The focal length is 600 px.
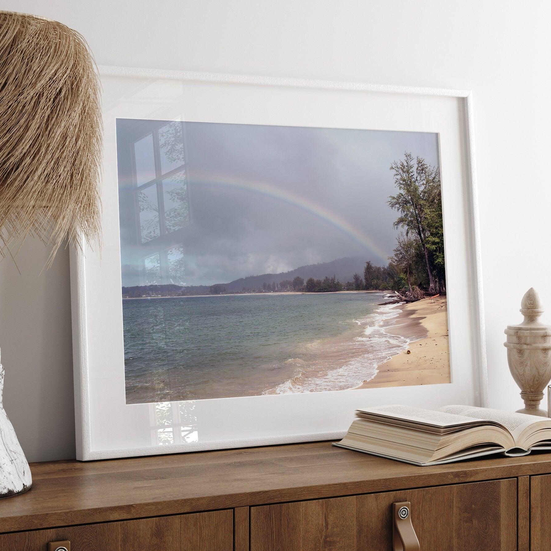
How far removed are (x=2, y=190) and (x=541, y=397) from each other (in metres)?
1.25

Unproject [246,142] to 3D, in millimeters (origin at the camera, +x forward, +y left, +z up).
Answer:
(1348, 64, 298)

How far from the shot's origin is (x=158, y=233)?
1276 millimetres

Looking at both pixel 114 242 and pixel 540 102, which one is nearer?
pixel 114 242

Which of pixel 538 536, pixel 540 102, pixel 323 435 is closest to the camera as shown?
pixel 538 536

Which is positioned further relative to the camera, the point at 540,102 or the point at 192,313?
the point at 540,102

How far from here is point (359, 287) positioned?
1.41 metres

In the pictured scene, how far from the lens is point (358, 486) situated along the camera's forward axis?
99cm

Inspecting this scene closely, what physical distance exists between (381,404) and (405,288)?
0.92ft

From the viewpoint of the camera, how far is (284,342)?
1.34 meters

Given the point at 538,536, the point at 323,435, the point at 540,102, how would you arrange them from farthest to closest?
the point at 540,102 → the point at 323,435 → the point at 538,536

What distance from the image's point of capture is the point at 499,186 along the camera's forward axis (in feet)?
5.07

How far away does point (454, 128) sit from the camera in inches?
59.3

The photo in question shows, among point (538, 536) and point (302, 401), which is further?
point (302, 401)

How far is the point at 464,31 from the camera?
5.05 feet

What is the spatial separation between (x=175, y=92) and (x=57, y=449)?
0.79 metres

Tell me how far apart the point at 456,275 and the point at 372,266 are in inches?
8.7

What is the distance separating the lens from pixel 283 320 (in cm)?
135

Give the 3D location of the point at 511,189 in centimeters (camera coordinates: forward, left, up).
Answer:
(156, -61, 22)

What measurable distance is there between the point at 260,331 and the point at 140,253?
1.02 ft

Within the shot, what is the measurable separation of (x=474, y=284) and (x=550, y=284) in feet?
0.86

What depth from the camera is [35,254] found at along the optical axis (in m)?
1.23

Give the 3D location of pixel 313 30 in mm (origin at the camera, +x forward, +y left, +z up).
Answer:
(1417, -89, 577)
